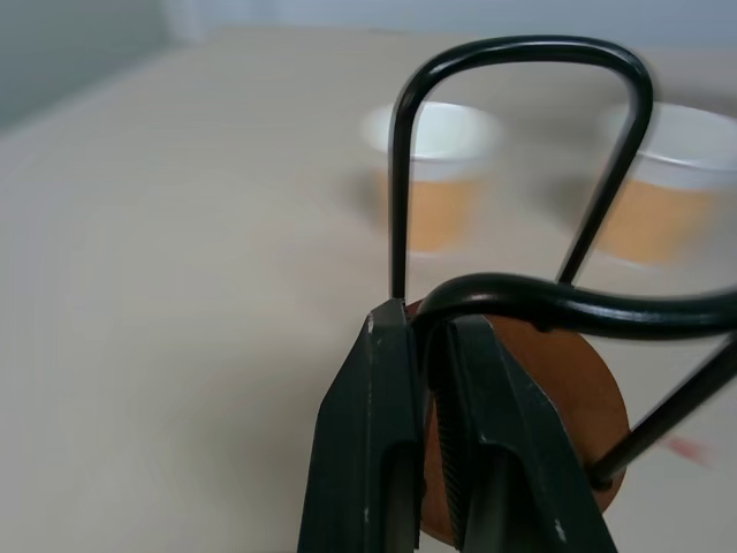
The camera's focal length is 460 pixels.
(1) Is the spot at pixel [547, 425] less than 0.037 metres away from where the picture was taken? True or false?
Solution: false
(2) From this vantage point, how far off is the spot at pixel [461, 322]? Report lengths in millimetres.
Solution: about 79 millimetres
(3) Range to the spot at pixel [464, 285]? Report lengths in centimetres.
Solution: about 7.7 centimetres
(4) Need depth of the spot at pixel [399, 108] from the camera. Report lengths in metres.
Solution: about 0.096 metres
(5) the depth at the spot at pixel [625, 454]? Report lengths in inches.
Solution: about 4.1 inches
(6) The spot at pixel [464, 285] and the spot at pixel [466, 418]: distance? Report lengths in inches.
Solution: about 0.9 inches
